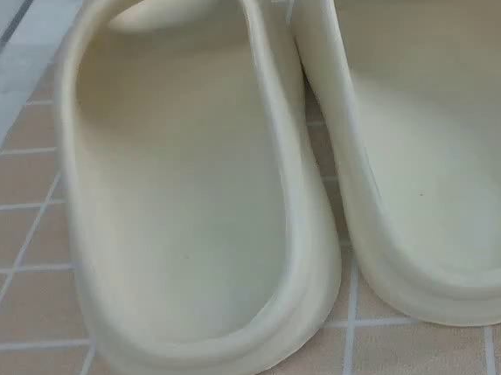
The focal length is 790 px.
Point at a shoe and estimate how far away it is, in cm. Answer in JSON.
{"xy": [205, 247], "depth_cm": 29.7}
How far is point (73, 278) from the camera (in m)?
0.323
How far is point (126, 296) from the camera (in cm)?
27.5
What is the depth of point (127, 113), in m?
0.354
